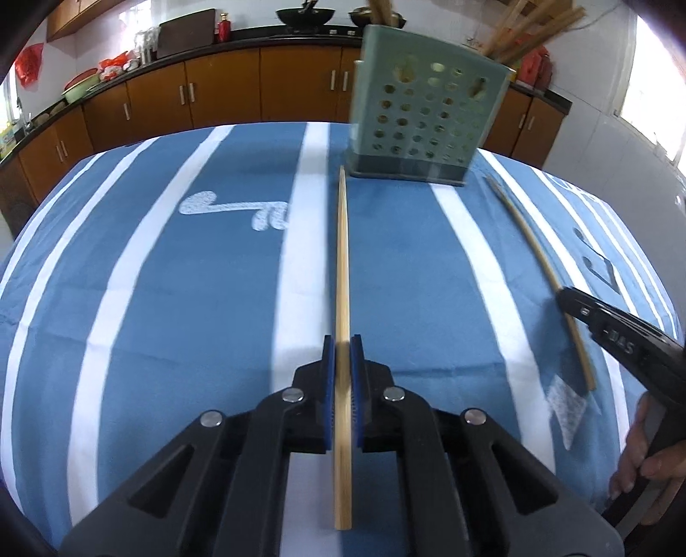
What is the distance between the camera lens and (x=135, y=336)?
0.119 meters

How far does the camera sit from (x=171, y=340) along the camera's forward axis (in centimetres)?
12.2

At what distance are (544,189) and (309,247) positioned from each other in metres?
0.393

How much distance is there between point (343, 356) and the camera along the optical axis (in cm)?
12.0

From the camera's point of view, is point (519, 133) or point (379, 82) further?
point (519, 133)

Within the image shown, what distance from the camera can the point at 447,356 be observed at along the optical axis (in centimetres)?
13.4

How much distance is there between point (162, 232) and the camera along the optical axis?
0.171 meters

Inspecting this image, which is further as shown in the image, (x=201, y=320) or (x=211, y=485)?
(x=201, y=320)

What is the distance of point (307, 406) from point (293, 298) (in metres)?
0.082

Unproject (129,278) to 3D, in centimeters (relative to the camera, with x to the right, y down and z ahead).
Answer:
(-15.1, -0.1, 14.2)

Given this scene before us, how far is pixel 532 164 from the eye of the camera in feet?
4.612

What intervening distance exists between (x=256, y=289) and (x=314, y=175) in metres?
0.135

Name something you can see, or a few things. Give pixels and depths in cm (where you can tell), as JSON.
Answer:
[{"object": "dark counter", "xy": [257, 41]}, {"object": "green utensil holder", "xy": [422, 125], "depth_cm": 19.8}, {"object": "blue tablecloth", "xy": [172, 299], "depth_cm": 13.8}, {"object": "cutting board", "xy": [186, 37]}, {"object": "white music note", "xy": [235, 210], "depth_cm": 19.2}, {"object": "red bottle", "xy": [224, 30]}]

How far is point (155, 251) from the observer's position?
0.159 metres

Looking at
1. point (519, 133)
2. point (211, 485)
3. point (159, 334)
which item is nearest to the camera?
point (211, 485)

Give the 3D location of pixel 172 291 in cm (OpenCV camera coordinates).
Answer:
(-10.7, 0.8, 14.1)

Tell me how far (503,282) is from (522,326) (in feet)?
0.123

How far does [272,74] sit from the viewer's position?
0.937 metres
